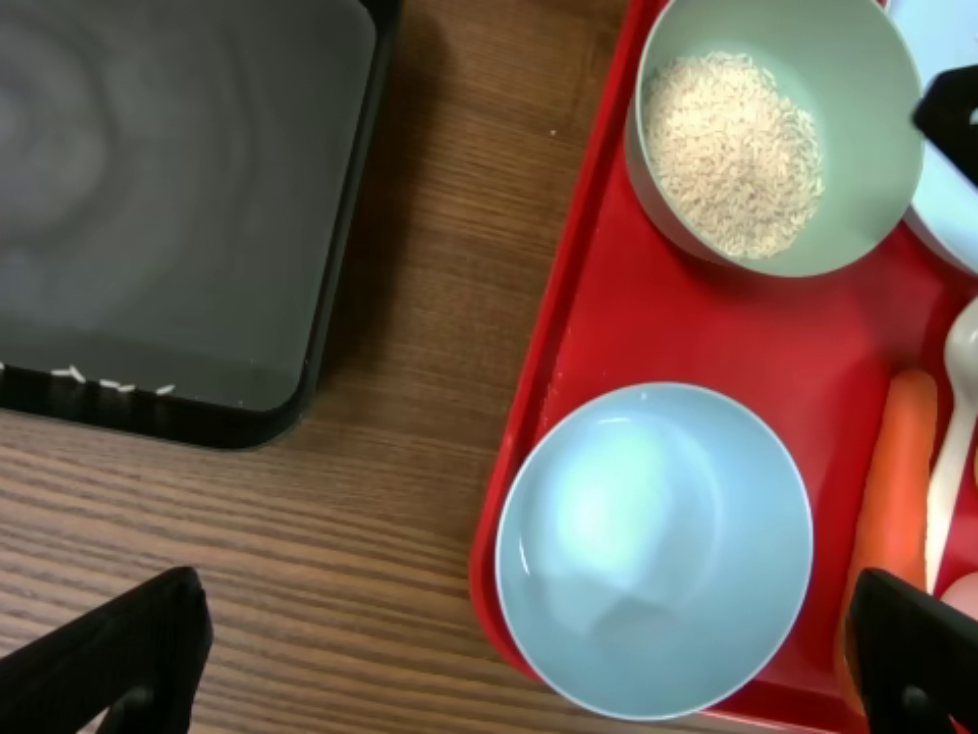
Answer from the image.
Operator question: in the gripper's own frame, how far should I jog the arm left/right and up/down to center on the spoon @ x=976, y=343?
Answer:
The alignment correction needed for the spoon @ x=976, y=343 in the gripper's frame is 207 mm right and 51 mm down.
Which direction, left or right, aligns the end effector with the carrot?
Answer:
In this image, the carrot sits on the gripper's right.
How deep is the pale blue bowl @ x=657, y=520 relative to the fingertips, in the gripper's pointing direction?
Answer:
The approach depth from the fingertips to the pale blue bowl @ x=657, y=520 is about 151 mm.
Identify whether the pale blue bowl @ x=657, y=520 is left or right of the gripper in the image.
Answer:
Relative to my fingers, the pale blue bowl @ x=657, y=520 is on my right.
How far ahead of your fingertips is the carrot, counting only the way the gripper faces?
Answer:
Ignoring sideways offset, the carrot is ahead of the fingertips along the approach axis by 153 mm.
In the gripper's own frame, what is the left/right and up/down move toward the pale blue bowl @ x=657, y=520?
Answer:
The sideways and vertical offset from the gripper's axis to the pale blue bowl @ x=657, y=520 is 53 mm right and 107 mm down.
